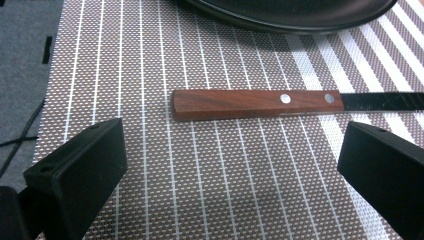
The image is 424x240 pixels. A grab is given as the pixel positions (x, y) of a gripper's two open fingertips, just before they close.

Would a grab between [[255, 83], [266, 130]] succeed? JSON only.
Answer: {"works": true}

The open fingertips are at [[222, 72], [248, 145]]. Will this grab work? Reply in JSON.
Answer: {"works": true}

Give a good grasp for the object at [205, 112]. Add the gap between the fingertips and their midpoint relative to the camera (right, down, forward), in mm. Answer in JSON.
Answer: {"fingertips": [[257, 80], [270, 134]], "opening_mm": 37, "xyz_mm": [31, -8, 127]}

